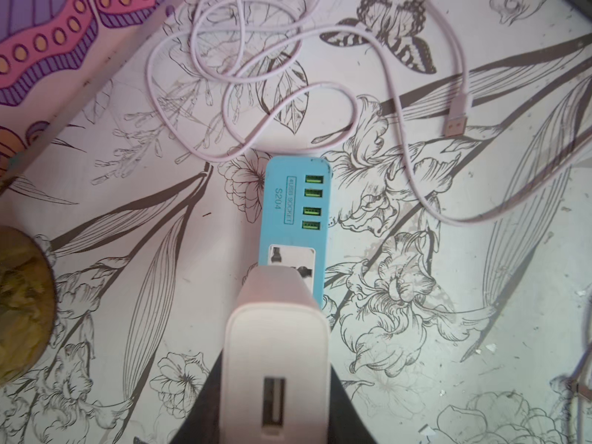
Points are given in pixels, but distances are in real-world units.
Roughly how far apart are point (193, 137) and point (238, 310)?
196 millimetres

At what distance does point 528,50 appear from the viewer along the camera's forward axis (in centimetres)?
21.0

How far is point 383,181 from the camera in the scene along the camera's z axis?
0.210 m

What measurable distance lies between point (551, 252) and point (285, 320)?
237 mm

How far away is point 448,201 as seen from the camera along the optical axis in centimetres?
20.7

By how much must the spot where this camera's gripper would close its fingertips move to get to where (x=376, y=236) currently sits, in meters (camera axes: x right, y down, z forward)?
(0.072, -0.038, 0.113)

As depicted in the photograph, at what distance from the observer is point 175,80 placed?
0.219 m

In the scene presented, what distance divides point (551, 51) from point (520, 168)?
0.290 ft

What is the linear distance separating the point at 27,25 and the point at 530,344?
455mm

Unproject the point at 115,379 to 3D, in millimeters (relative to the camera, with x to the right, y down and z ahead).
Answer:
(-162, 133, 210)

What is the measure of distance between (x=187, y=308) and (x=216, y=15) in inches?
9.87

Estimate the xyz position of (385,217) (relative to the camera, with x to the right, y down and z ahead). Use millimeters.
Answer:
(71, -4, 208)

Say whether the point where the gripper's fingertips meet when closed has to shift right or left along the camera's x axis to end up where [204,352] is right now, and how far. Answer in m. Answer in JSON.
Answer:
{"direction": "left", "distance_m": 0.070}

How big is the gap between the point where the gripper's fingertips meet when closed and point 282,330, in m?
0.041

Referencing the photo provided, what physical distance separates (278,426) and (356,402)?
17.3cm

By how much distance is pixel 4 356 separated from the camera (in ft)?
0.598

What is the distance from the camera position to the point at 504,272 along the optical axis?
0.204m

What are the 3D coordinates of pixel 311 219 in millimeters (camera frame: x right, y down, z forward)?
(10, -1, 180)

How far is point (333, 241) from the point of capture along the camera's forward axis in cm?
20.9

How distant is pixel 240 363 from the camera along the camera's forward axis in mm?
62

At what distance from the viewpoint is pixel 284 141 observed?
0.701 ft

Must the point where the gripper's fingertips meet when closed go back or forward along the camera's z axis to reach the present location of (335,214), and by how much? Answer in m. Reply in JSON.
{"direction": "forward", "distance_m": 0.114}
